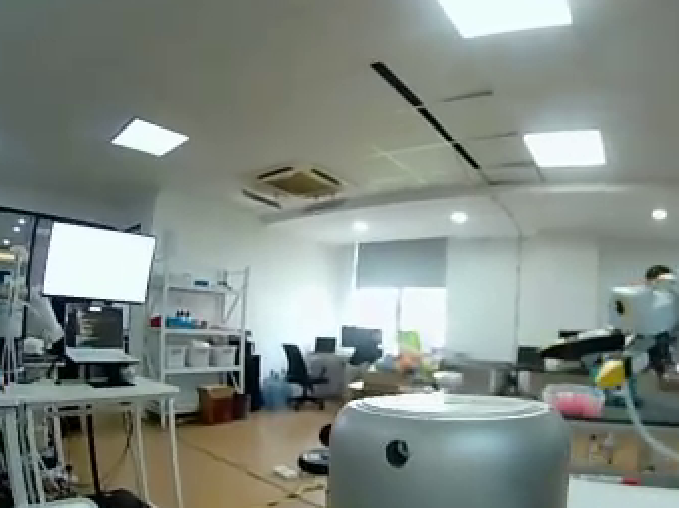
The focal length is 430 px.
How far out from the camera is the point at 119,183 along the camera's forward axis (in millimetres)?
4592

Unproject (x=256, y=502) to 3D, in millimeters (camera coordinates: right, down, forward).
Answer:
(-577, 1415, 2194)

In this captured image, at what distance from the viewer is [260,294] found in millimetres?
5632

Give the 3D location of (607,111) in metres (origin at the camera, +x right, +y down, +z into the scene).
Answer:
(1.737, -1.095, 2.417)

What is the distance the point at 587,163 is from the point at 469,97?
1358 millimetres

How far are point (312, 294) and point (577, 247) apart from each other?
3.677m

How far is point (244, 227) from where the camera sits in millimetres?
5569

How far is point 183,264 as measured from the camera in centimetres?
488.8

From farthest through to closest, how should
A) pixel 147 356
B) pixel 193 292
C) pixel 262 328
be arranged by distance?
pixel 262 328
pixel 193 292
pixel 147 356

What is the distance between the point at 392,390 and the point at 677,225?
3.943 metres

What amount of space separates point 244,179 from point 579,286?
4015 millimetres

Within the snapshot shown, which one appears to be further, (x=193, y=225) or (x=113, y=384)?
(x=193, y=225)

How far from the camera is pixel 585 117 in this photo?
2.590 m

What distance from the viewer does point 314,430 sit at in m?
4.110

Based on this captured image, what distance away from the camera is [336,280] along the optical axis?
21.168ft

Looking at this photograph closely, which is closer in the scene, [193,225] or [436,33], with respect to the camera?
[436,33]

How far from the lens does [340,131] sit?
3424 mm

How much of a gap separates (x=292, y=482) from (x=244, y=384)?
2442 millimetres

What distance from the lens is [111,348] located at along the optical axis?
79.39 inches

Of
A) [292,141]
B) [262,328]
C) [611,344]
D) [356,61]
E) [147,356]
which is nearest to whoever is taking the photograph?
[611,344]

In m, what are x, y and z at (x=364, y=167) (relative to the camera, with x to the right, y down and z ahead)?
(0.216, -0.848, 4.136)

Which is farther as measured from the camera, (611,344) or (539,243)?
(539,243)

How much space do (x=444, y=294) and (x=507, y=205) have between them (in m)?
1.497
